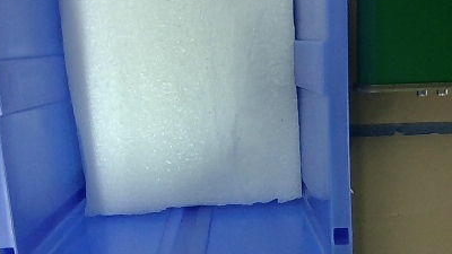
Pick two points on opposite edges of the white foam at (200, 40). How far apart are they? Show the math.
Real span ~ 16.6 cm
Opposite edges: (65, 45), (293, 37)
Span in the image = sqrt((293 - 65)**2 + (45 - 37)**2) = 228 px
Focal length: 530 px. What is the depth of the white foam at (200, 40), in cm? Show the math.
Distance from the camera = focal length * real span / span in the image = 530 * 16.6 / 228 = 38.6 cm
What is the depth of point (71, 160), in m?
0.396
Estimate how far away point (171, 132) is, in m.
0.399
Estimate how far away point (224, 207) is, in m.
0.412
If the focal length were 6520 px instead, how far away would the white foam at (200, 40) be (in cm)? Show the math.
Distance from the camera = focal length * real span / span in the image = 6520 * 16.6 / 228 = 474.7 cm
